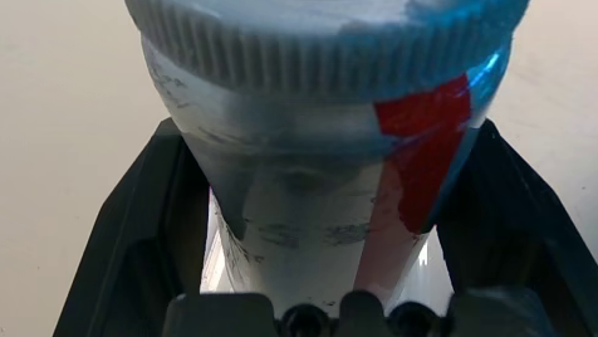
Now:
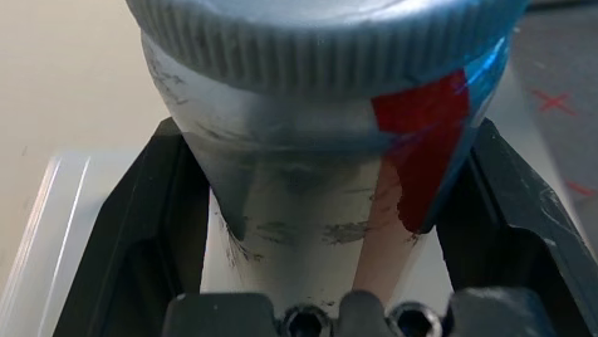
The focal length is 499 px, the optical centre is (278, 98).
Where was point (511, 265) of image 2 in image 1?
on the gripper
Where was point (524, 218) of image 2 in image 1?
on the gripper
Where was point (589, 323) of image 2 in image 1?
on the gripper
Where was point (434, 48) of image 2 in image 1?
on the gripper
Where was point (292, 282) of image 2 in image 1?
on the gripper
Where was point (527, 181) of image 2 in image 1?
on the gripper
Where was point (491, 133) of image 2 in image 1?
on the gripper
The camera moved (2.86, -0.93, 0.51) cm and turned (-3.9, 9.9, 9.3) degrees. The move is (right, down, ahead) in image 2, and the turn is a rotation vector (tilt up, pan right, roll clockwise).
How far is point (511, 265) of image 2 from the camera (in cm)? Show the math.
Match in image 1: it moves with the camera, so can't triangulate
Depth by eye ≈ 8.1 cm
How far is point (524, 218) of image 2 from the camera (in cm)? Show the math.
Match in image 1: it moves with the camera, so can't triangulate
Depth by eye ≈ 8.0 cm
